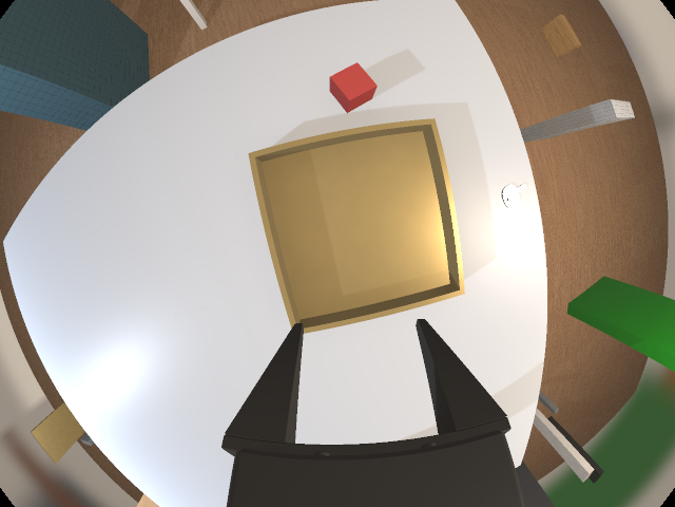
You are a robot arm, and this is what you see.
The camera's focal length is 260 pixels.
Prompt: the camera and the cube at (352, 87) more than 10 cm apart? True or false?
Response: True.

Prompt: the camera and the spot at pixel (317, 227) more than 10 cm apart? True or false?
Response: True.

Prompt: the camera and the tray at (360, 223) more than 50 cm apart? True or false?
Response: False.

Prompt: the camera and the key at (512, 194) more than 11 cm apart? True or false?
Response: True.

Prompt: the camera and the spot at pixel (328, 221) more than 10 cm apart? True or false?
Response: True.

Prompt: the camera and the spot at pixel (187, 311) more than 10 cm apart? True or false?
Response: True.

